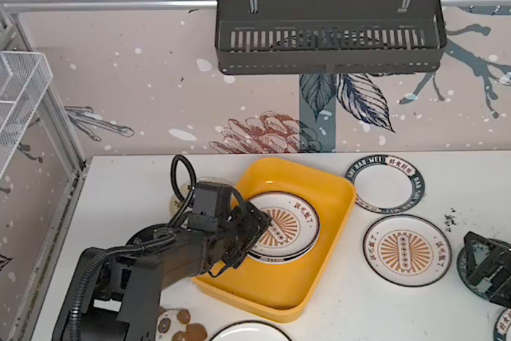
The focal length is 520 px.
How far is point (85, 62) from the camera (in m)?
1.072
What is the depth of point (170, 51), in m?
1.057
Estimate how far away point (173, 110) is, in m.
1.162
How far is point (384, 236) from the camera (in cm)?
107.4
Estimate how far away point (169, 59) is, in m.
1.070
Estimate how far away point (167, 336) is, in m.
0.908
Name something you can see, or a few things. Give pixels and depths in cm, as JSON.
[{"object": "black hanging wire basket", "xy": [334, 35], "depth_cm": 106.4}]
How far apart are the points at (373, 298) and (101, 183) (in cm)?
67.8
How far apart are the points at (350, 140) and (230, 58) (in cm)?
42.1
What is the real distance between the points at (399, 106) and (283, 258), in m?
0.447
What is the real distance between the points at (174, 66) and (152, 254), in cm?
57.5
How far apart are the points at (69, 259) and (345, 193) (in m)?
0.588
